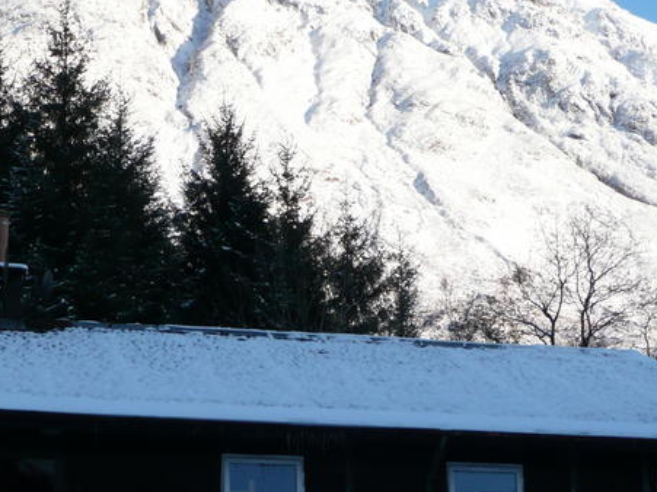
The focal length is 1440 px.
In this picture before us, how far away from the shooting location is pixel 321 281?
43825 mm

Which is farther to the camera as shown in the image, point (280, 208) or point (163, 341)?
point (280, 208)

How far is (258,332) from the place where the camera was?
23.6 m

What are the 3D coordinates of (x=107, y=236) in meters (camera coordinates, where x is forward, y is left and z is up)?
(36.37, 5.54, 0.23)

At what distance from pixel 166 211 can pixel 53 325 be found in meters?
21.1

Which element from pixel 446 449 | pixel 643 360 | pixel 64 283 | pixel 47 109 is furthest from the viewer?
pixel 47 109

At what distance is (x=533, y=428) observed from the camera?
20.1 meters

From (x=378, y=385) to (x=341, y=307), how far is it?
22232 millimetres

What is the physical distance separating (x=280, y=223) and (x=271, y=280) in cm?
350

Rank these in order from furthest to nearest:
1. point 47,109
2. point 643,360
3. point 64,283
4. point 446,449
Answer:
1. point 47,109
2. point 64,283
3. point 643,360
4. point 446,449

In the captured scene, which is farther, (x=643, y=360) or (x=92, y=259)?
(x=92, y=259)

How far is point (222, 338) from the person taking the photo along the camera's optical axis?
905 inches

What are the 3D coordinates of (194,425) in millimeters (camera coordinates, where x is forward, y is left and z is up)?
(18960, 1756, -2359)

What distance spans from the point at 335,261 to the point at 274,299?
5.97 m

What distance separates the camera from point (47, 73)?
4187 cm

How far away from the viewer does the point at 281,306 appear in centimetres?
3941

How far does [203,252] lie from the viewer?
44.3 m

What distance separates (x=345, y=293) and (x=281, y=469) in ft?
81.0

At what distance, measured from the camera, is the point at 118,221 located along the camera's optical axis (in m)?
36.9

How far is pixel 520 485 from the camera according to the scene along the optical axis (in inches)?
813

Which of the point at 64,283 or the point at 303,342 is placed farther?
the point at 64,283

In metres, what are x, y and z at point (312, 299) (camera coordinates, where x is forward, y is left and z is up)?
(43.01, 0.48, -1.58)

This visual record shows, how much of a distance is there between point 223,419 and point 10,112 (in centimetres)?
2330
